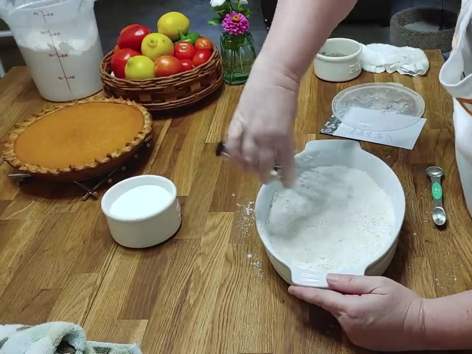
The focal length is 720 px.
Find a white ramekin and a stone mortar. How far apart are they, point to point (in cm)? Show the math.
White ramekin: at (145, 223), depth ≈ 101.7 cm
Stone mortar: at (422, 36), depth ≈ 193.0 cm
Difference in the image plane ≈ 69.2 cm
Depth difference = 193.0 - 101.7 = 91.3 cm
Distance = sqrt(difference in the image plane^2 + depth difference^2) = sqrt(69.2^2 + 91.3^2) = 114.6 cm
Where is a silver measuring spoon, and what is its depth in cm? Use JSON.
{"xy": [436, 194], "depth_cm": 109.6}
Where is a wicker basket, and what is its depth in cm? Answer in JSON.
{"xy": [166, 85], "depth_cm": 125.6}
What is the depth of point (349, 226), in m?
1.02
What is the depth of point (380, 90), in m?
1.33
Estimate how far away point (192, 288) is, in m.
0.98
